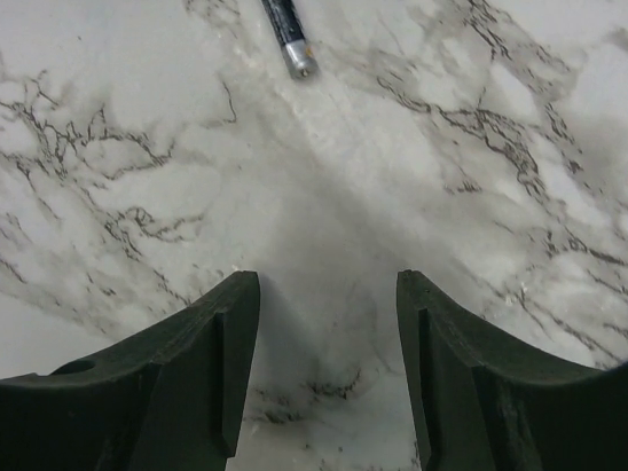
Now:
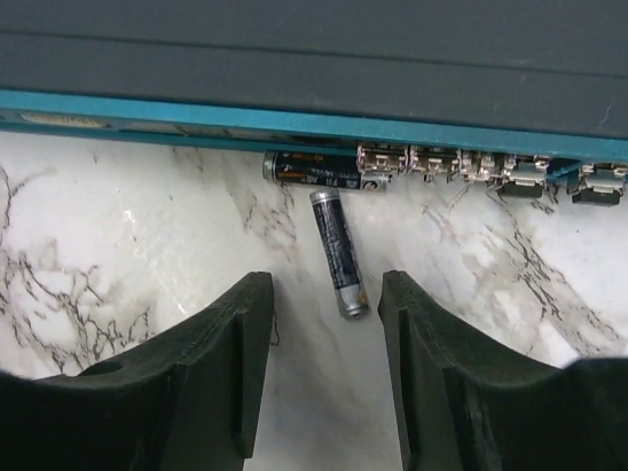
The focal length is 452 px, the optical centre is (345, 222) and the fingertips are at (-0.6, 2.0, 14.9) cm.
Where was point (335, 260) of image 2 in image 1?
[278, 17]
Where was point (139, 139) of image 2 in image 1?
out of view
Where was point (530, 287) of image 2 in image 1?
[477, 30]
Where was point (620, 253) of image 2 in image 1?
out of view
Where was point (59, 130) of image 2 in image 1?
out of view
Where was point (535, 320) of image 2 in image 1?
[486, 63]
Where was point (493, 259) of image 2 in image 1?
[438, 8]
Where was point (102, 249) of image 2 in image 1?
[48, 52]
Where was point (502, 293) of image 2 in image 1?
[450, 41]
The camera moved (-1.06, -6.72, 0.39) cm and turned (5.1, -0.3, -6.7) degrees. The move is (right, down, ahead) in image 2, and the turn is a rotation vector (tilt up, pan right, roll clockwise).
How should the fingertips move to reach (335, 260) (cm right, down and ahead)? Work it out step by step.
Same point in image 1: (278, 17)
Lens distortion: small
With the camera's turn undone = (278, 17) rotated by (-5.1, 0.3, 6.7) degrees = (304, 58)
Disparity in y = 58 - 260 = -202 px
Pixels from centre = 58 - 222 = -164 px
Depth = (focal length × move down - pixels from centre × move ahead) / disparity = (452 × (-6.72) - (-164) × 0.39) / (-202) = (-3037.44 - (-63.96)) / (-202) = -2973.48 / (-202) = 14.7 cm
Right of the camera = (x - centre x) × depth / focal length = (335 - 345) × 14.7 / 452 = -0.3 cm
Down from the camera = (y - centre y) × depth / focal length = (260 - 222) × 14.7 / 452 = 1.2 cm
From the fingertips = (right, down, depth) - fingertips = (-0.3, 1.2, 14.7) - (-0.6, 2.0, 14.9) = (0.3, -0.8, -0.2) cm
If I closed now, would that point be between the fingertips? yes
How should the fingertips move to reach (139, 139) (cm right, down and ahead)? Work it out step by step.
Same point in image 1: out of view, so can't triangulate
Estimated depth ≈ 15.8 cm
Right of the camera = (x - centre x) × depth / focal length = (139 - 345) × 15.8 / 452 = -7.2 cm
Down from the camera = (y - centre y) × depth / focal length = (139 - 222) × 15.8 / 452 = -2.9 cm
From the fingertips = (right, down, depth) - fingertips = (-7.2, -2.9, 15.8) - (-0.6, 2.0, 14.9) = (-6.6, -4.9, 0.9) cm
If I closed now, would that point be between the fingertips? no
